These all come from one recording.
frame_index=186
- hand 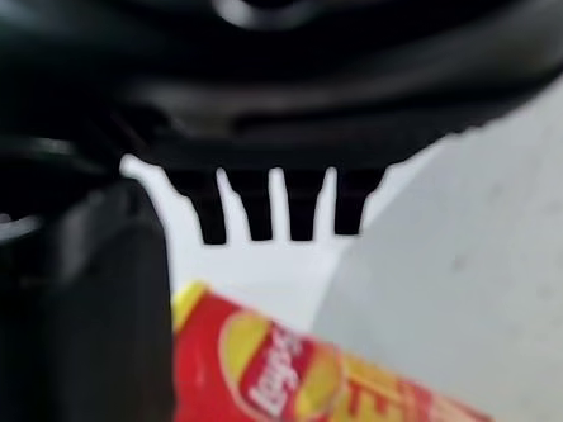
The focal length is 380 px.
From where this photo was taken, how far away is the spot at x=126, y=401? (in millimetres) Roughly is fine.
67 mm
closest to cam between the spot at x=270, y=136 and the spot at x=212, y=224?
The spot at x=270, y=136
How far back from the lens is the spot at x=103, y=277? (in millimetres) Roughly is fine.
60 mm
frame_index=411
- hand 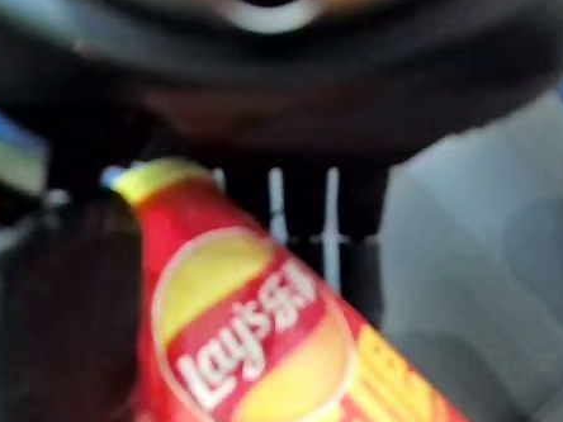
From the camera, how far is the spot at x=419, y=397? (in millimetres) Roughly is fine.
82 mm
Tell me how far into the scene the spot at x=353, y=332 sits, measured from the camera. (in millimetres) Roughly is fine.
84 mm
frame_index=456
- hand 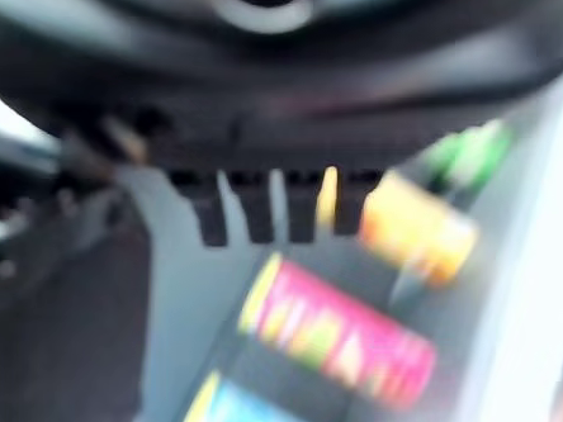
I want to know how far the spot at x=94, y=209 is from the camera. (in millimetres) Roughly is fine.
71 mm
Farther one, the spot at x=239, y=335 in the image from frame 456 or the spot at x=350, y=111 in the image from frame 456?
The spot at x=239, y=335 in the image from frame 456
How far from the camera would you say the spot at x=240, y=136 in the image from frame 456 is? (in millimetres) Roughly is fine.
62 mm
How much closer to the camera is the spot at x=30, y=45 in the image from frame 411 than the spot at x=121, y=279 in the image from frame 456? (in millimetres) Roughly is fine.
32 mm
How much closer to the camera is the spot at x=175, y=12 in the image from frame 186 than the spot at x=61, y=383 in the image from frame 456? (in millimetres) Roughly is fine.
22 mm
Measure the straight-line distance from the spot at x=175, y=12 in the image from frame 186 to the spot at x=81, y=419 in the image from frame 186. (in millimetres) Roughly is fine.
61 mm
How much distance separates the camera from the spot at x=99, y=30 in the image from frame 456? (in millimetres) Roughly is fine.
48 mm
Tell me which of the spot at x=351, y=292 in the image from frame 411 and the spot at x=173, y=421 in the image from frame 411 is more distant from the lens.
The spot at x=351, y=292 in the image from frame 411
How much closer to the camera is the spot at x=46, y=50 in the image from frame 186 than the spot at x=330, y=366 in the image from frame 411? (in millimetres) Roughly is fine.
27 mm
